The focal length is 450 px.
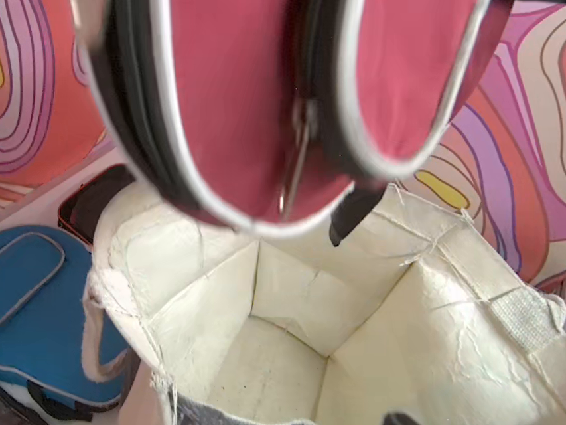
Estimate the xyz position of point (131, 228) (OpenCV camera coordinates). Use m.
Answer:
(-0.122, 0.012, 0.342)

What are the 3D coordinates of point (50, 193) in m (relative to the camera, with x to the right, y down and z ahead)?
(-0.379, -0.029, 0.662)

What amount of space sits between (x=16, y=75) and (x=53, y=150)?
156 mm

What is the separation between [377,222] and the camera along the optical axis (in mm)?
427

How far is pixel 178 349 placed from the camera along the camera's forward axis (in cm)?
43.3

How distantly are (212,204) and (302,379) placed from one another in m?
0.479

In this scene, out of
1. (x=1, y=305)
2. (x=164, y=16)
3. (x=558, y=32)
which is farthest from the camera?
(x=558, y=32)

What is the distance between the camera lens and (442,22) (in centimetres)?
13.9

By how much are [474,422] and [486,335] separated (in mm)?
61

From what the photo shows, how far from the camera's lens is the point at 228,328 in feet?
1.726

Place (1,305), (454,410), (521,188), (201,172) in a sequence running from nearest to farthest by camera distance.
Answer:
(201,172), (454,410), (1,305), (521,188)

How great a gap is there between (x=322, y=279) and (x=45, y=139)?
1.592 ft

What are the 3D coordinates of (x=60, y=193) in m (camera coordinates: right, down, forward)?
(-0.363, -0.029, 0.667)

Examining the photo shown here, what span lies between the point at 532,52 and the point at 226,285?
20.43 inches

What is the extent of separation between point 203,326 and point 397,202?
0.721ft

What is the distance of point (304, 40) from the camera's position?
11.0 centimetres

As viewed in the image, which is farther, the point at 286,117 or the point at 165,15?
the point at 286,117

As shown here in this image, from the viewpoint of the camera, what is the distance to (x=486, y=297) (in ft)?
1.311

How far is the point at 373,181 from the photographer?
0.451 feet

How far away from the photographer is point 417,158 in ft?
0.482

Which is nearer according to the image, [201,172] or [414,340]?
[201,172]

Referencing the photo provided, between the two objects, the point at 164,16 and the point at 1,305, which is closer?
the point at 164,16

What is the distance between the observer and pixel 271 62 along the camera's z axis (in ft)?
0.356
